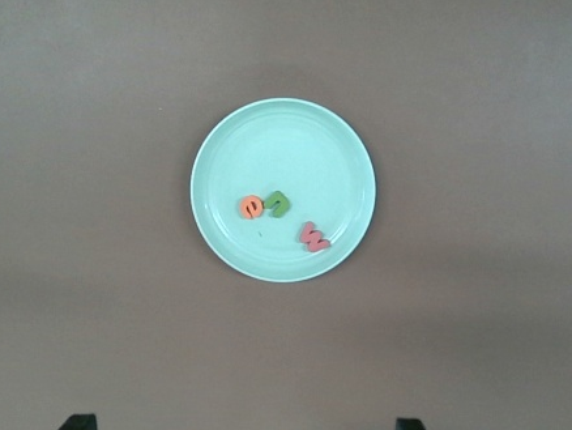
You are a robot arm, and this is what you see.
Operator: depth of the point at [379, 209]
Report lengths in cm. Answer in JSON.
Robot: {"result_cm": 57.2}
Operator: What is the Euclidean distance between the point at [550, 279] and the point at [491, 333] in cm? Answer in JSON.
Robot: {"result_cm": 9.3}
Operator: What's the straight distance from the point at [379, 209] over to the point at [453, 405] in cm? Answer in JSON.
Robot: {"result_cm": 26.9}
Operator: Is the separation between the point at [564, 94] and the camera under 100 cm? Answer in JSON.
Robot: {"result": true}
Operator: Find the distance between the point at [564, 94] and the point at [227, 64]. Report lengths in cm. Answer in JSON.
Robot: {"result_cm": 36.3}
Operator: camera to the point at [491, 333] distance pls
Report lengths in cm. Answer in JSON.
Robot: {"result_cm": 59.8}
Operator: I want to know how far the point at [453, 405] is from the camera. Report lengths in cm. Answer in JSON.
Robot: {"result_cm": 61.6}
